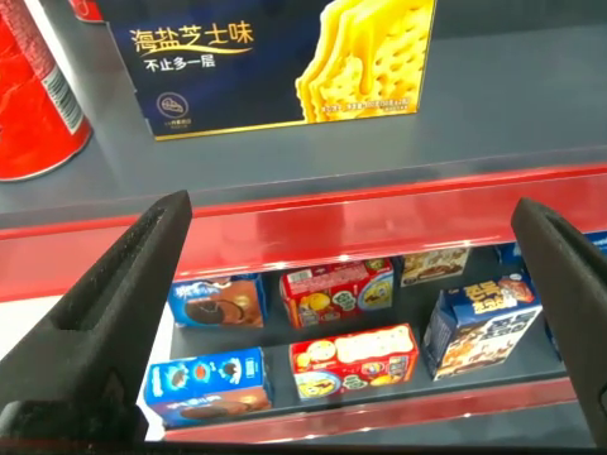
<question>For this photo, is the surface at (22, 101) or the surface at (79, 33) closer to the camera?</question>
<answer>surface at (22, 101)</answer>
<question>Which of the surface at (328, 248) and the surface at (187, 378) is at the front, depth-wise?</question>
<answer>surface at (328, 248)</answer>
<question>camera to the surface at (183, 90) distance pls
Answer in centimetres. Number only.</question>
<answer>21.4</answer>
<question>between the surface at (364, 133) and the surface at (161, 252) which is further from camera</question>
<answer>surface at (364, 133)</answer>
<question>I'm wondering how far the surface at (79, 33) is from the surface at (22, 101). Answer in centimetres. Number only.</question>
<answer>15.7</answer>
<question>Using depth, how far is the surface at (183, 90) from the surface at (328, 248)? Answer in centimetres. Number only.</question>
<answer>11.0</answer>
<question>What is the Euclidean distance between the surface at (187, 378) and the surface at (364, 133)? Answer in centimetres. Number only.</question>
<answer>34.9</answer>
